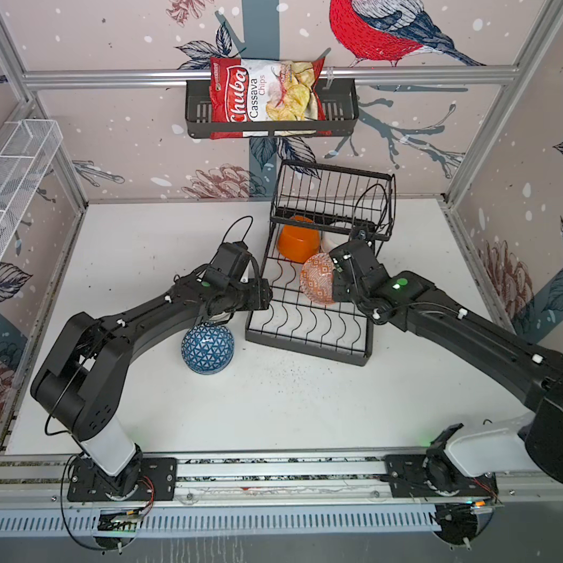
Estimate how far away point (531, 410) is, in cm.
45.1
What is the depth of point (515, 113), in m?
0.989
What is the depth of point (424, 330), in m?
0.546
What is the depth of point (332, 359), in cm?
88.9
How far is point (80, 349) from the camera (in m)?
0.509
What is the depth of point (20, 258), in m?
0.971
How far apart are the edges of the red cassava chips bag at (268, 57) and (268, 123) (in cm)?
14.3
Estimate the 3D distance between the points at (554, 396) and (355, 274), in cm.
28.9
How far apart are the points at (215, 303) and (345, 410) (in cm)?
41.6
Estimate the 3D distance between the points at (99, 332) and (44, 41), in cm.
75.2
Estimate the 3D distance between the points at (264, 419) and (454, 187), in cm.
90.8
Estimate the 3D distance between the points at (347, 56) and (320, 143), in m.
0.263
